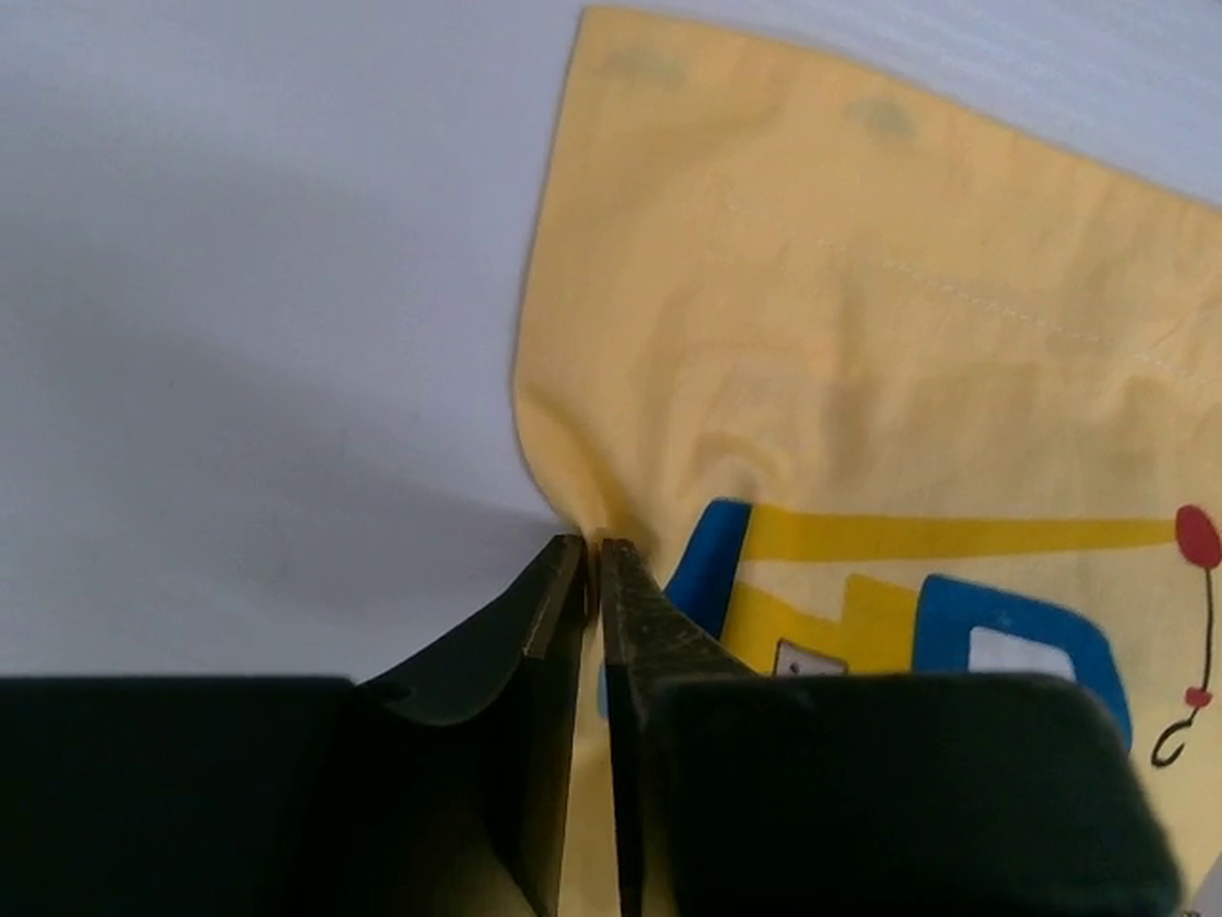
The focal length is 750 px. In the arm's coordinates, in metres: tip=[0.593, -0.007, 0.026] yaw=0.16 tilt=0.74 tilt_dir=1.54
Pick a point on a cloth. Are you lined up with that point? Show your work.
Cloth: at (829, 300)
Going straight down, the gripper lands at: (581, 539)
Offset right in the picture ~ 0.054 m
Offset up in the picture ~ 0.049 m
Picture right, in the arm's axes = (cos(yaw), sin(yaw)) = (cos(0.16), sin(0.16)) = (0.987, 0.159)
Picture up, in the arm's axes = (-sin(yaw), cos(yaw)) = (-0.159, 0.987)
Move = offset right * picture right + offset up * picture up = 0.054 * (0.987, 0.159) + 0.049 * (-0.159, 0.987) = (0.046, 0.057) m
Goal = tip + move = (0.593, -0.007) + (0.046, 0.057) = (0.639, 0.050) m
Distance to move = sqrt(0.046**2 + 0.057**2) = 0.073 m
Lined up (within 0.02 m)? 0.073 >= 0.02, so no
